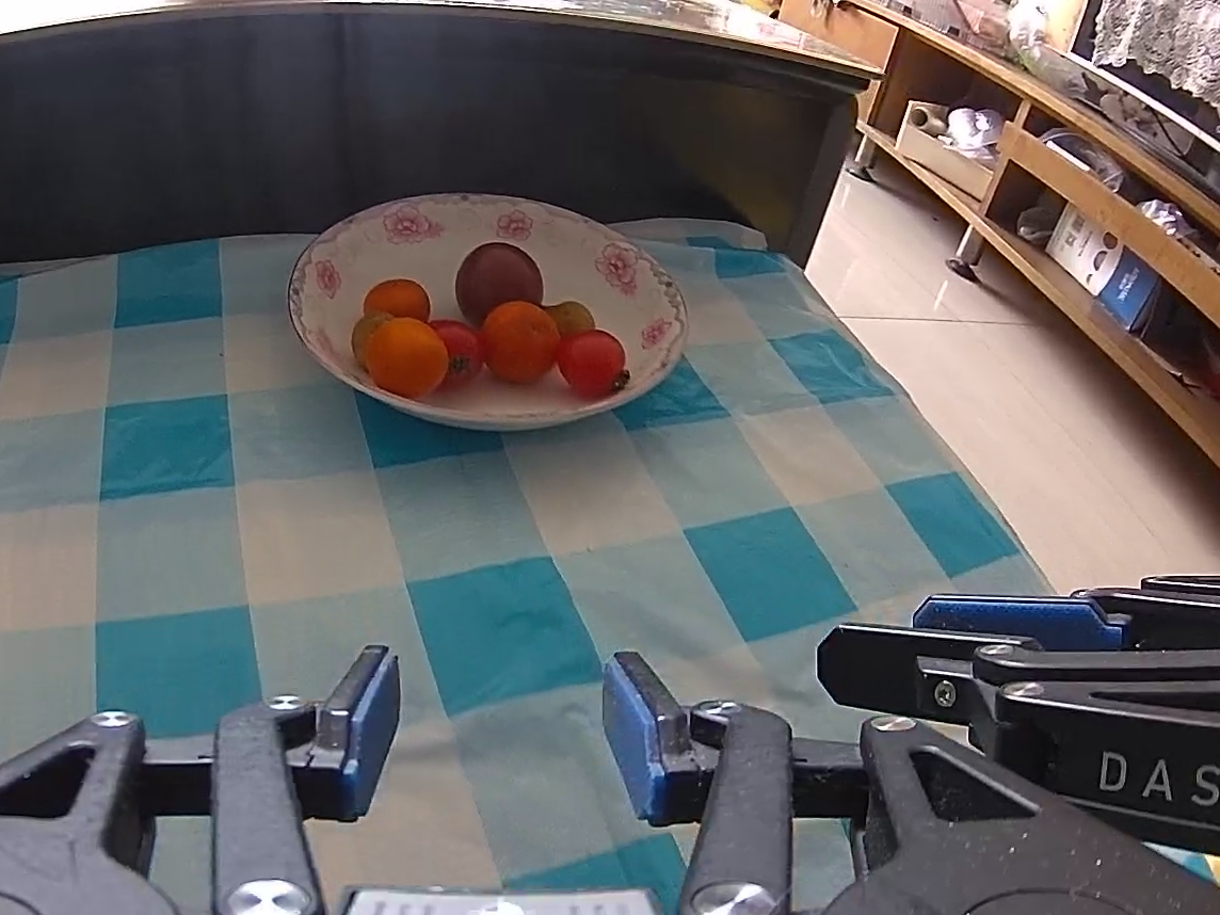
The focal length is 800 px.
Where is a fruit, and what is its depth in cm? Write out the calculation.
Location: (493, 335)
Edge pixels: (519, 301), (519, 384)
Span in the image = 384 - 301 = 83 px
Real span ~ 3.5 cm
Depth = focal length * real span / span in the image = 800 * 3.5 / 83 = 33.7 cm
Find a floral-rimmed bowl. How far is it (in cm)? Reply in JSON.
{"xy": [631, 266], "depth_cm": 37.8}
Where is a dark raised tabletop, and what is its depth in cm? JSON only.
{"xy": [322, 10], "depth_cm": 31.1}
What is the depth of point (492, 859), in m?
0.205
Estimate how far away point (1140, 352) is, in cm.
87.6
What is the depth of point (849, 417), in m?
0.362
